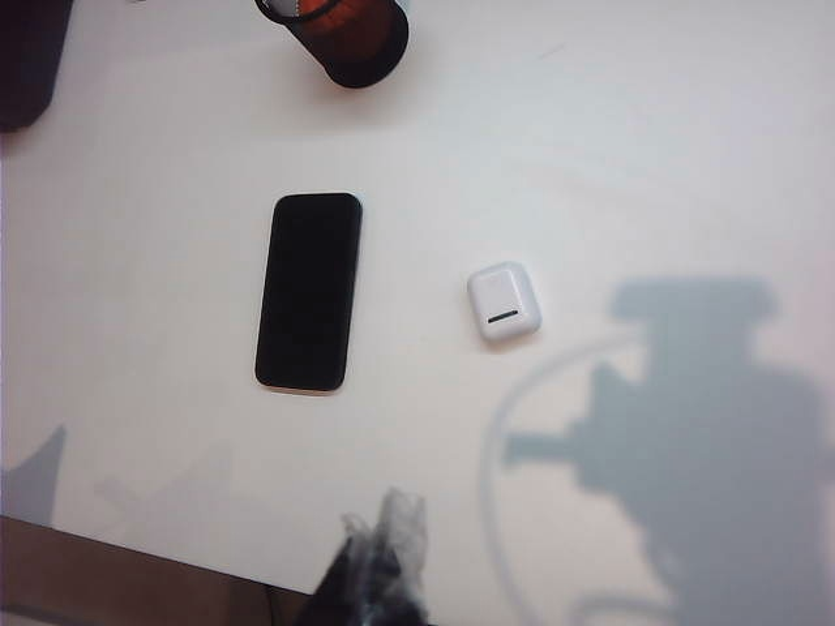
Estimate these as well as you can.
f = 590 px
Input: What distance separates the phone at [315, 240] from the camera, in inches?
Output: I'd say 19 inches.
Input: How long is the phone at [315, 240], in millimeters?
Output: It's 163 millimeters long.
